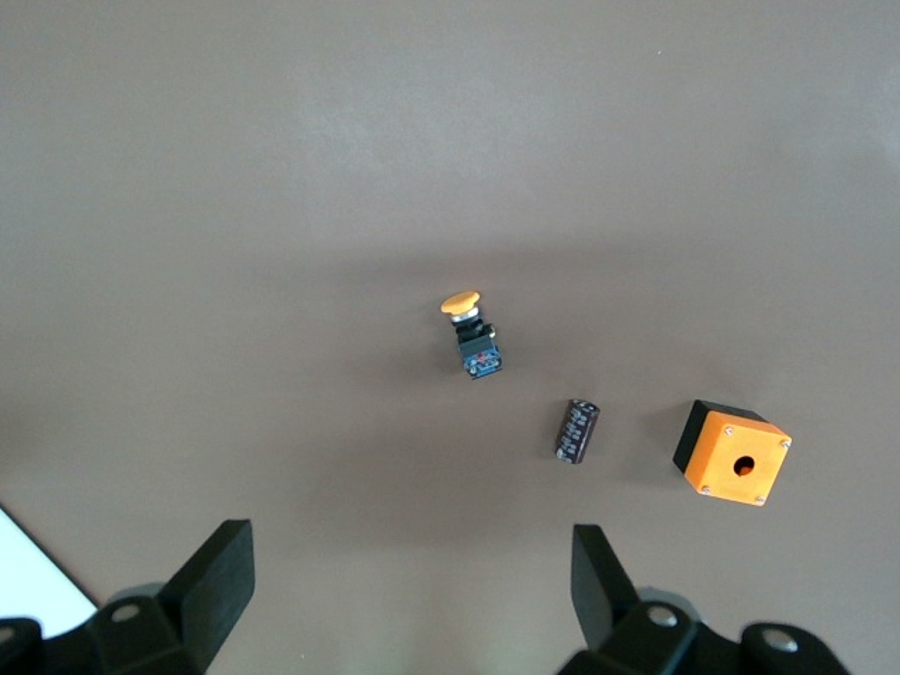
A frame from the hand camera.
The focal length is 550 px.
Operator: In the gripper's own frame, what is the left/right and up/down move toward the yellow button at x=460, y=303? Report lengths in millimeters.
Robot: 21 millimetres right, then 53 millimetres up
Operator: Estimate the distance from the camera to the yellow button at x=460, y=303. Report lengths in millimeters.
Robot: 514 millimetres
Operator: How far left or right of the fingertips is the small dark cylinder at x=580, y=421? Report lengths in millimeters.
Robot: 143 millimetres right
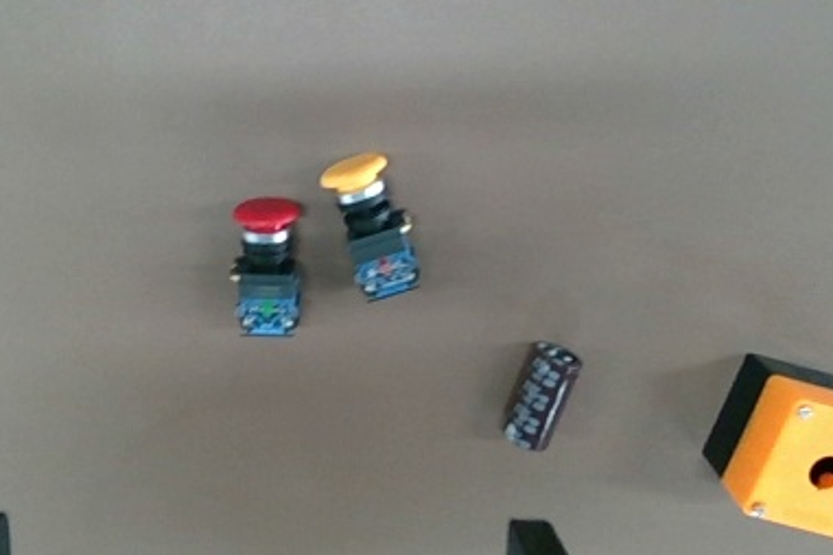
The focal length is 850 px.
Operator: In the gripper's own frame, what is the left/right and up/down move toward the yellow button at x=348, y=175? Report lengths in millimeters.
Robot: 28 millimetres right, then 55 millimetres up
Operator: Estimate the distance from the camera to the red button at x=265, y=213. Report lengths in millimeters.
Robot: 486 millimetres
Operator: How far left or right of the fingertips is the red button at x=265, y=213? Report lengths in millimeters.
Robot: 19 millimetres left
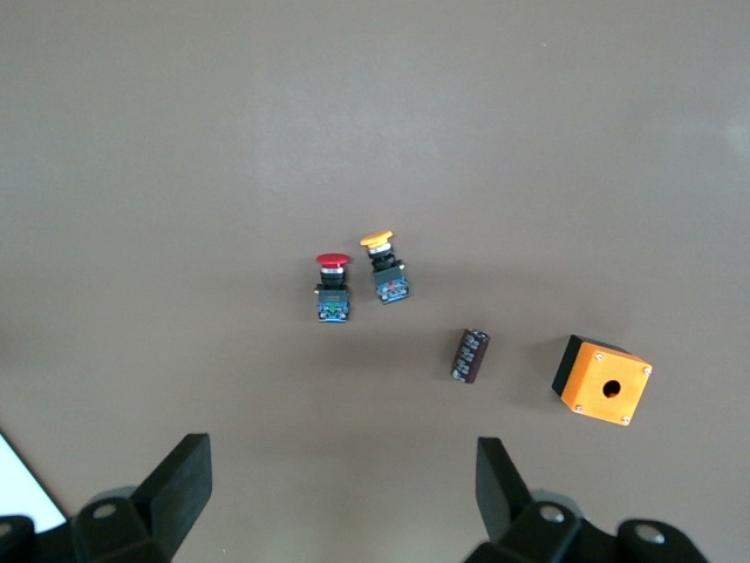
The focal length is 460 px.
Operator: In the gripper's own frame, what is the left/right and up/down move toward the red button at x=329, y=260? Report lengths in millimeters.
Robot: 41 millimetres left, then 44 millimetres up
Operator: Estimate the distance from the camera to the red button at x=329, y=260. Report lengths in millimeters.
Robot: 520 millimetres
